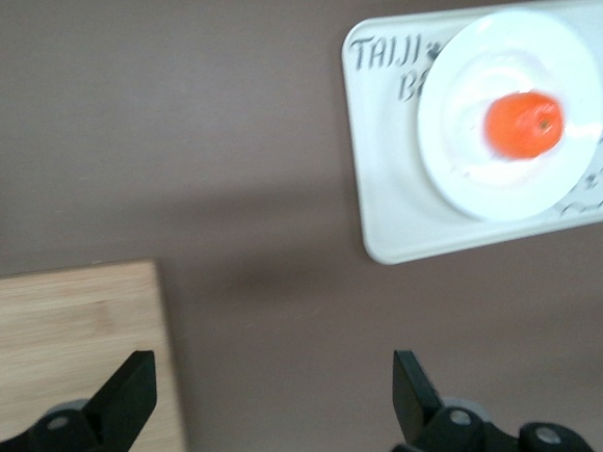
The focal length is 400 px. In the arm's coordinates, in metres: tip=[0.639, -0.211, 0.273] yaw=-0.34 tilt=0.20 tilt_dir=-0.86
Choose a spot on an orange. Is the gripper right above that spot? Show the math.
Orange: at (524, 122)
Where the gripper would land: (245, 217)
Error right in the picture: about 0.301 m
Error up in the picture: about 0.098 m
Picture right, in the arm's axes = (cos(yaw), sin(yaw)) = (cos(-0.34), sin(-0.34)) = (0.943, -0.333)
Picture up, in the arm's axes = (-sin(yaw), cos(yaw)) = (0.333, 0.943)
Move = error right * picture right + error up * picture up = 0.301 * (0.943, -0.333) + 0.098 * (0.333, 0.943) = (0.316, -0.008) m
Target = tip + move = (0.639, -0.211) + (0.316, -0.008) = (0.955, -0.219) m
Length of the move = sqrt(0.316^2 + (-0.008)^2) = 0.316 m
Lined up (within 0.02 m)? 0.316 >= 0.02, so no
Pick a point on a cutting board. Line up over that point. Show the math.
Cutting board: at (49, 335)
Where the gripper would land: (245, 217)
Error right in the picture: about -0.202 m
Error up in the picture: about -0.106 m
Picture right, in the arm's axes = (cos(yaw), sin(yaw)) = (cos(-0.34), sin(-0.34)) = (0.943, -0.333)
Picture up, in the arm's axes = (-sin(yaw), cos(yaw)) = (0.333, 0.943)
Move = error right * picture right + error up * picture up = -0.202 * (0.943, -0.333) + (-0.106) * (0.333, 0.943) = (-0.226, -0.033) m
Target = tip + move = (0.639, -0.211) + (-0.226, -0.033) = (0.413, -0.244) m
Length of the move = sqrt((-0.226)^2 + (-0.033)^2) = 0.228 m
Lined up before moving (within 0.02 m)? 0.228 >= 0.02, so no
